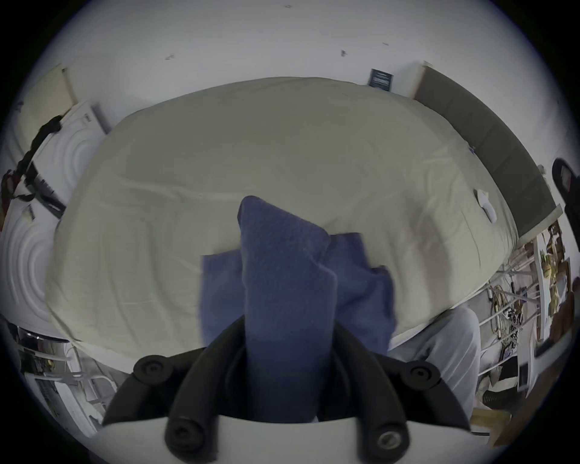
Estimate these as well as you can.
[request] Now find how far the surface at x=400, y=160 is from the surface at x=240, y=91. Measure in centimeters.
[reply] 68.4
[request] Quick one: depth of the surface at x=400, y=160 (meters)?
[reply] 0.371
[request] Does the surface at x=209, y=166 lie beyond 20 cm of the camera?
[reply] Yes.
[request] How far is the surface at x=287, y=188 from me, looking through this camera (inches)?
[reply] 11.9
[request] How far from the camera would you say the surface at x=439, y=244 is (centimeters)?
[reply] 27.3
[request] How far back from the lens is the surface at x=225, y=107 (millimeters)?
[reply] 468
